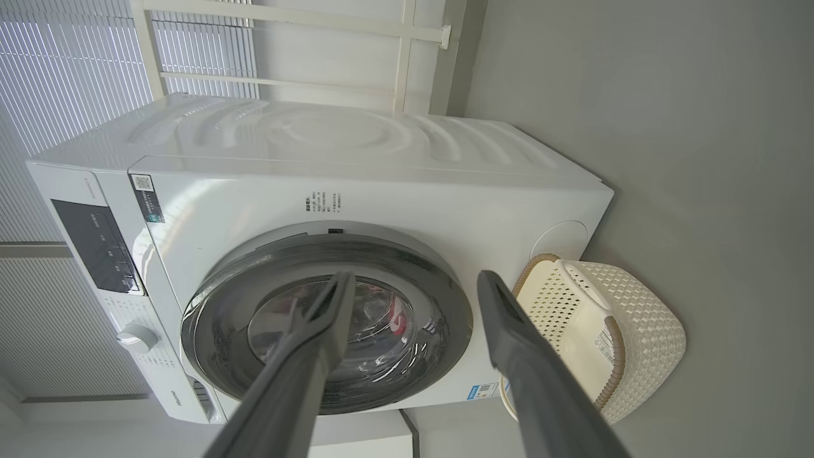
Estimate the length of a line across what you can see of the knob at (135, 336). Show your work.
Real size ≈ 5.7 cm
Endpoints: (125, 326), (149, 350)
Size in the image = √((149 − 125)² + (350 − 326)²) = 34 px
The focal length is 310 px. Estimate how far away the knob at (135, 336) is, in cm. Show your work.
Depth = focal length × real size / size in the image = 310 × 5.7 / 34 = 52.0 cm
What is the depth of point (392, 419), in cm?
211.4
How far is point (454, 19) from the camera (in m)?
1.11
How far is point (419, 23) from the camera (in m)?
1.23
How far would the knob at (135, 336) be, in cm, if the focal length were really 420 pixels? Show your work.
Depth = focal length × real size / size in the image = 420 × 5.7 / 34 = 70.4 cm
